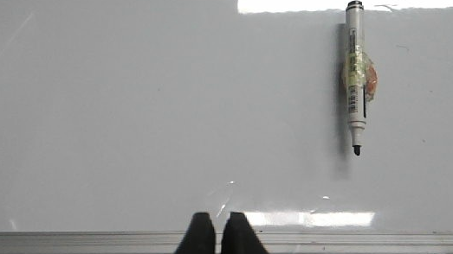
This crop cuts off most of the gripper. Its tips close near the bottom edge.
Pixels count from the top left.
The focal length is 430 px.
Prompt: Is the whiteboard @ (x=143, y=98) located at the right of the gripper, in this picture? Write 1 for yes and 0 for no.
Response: 0

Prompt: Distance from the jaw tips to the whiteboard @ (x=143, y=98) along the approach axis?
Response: ~252 mm.

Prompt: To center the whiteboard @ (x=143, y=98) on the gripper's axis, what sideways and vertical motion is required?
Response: Left 61 mm, then down 37 mm.

